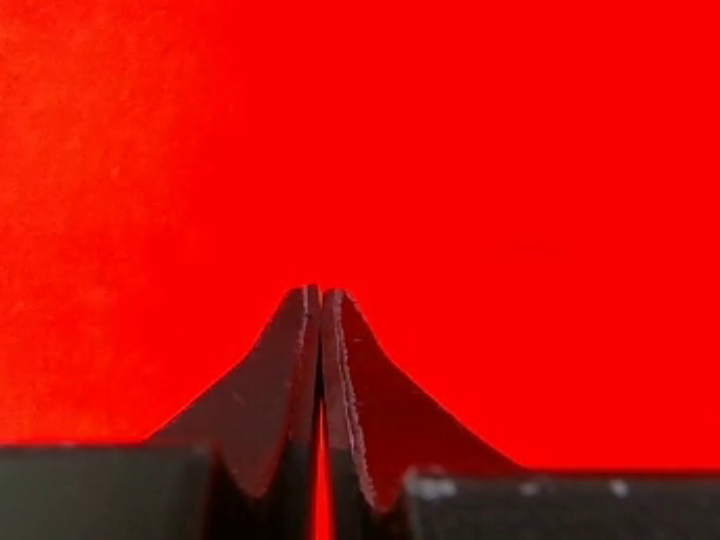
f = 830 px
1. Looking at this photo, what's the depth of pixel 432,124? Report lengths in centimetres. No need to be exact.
It's about 17 centimetres away.
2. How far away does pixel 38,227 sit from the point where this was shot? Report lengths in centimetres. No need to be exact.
About 20 centimetres from the camera.
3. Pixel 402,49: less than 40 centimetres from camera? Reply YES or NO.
YES
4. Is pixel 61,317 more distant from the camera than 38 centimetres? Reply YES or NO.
NO
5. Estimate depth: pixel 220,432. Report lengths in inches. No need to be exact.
Pixel 220,432 sits about 3 inches away.
